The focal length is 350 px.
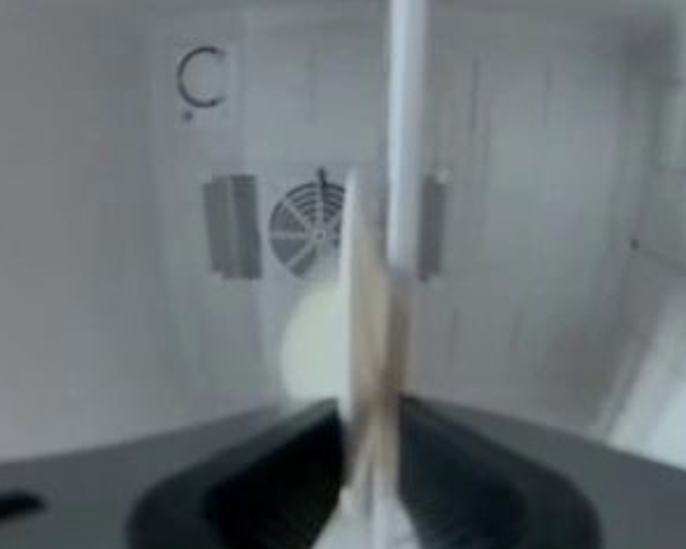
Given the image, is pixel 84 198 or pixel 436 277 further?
pixel 436 277

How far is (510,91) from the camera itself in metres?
0.214

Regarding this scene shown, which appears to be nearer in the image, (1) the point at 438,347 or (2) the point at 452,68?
(2) the point at 452,68

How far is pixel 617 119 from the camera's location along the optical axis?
210 millimetres

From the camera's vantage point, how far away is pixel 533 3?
17.0 cm

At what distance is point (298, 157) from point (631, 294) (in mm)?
279

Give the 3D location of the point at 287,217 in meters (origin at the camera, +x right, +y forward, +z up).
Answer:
(-0.042, 0.260, 0.043)

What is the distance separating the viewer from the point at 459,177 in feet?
0.797

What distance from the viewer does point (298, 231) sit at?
0.863 ft

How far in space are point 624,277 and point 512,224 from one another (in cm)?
10.5

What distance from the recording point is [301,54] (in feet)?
0.704

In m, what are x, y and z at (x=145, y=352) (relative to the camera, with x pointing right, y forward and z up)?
(-0.151, 0.251, -0.062)

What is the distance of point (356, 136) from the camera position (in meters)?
0.234

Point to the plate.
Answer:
(403, 63)

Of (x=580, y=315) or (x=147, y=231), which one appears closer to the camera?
(x=147, y=231)

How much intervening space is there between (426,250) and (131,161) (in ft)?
0.756

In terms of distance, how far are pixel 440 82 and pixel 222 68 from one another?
159mm

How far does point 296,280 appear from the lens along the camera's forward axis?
281 mm
